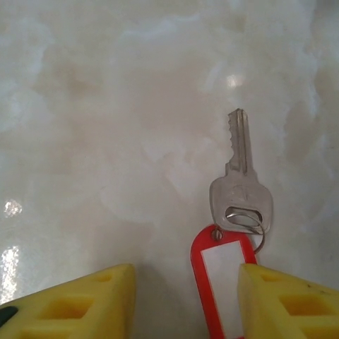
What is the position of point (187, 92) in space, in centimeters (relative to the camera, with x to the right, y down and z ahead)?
(0.8, -3.3, 12.0)

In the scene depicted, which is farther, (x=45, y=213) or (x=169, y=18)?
(x=169, y=18)

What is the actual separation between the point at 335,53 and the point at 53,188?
0.461 ft

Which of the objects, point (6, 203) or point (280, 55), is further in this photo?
point (280, 55)

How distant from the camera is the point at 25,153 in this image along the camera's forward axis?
0.359 ft

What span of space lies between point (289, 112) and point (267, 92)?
0.043 ft

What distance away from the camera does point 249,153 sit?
11.1cm

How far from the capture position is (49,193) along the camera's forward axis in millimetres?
104

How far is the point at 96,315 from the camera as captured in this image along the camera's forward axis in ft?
0.205

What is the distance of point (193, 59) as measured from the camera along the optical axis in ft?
0.413

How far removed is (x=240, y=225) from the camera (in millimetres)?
100

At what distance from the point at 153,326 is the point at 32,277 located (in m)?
0.044

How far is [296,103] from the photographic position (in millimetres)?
119

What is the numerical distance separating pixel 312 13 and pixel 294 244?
4.61 inches

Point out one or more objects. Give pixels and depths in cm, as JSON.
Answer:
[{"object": "key", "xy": [242, 187], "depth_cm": 10.5}]

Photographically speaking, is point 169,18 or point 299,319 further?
point 169,18

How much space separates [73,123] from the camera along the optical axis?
4.49 inches

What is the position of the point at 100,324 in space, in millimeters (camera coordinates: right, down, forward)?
(-15, 34, 61)
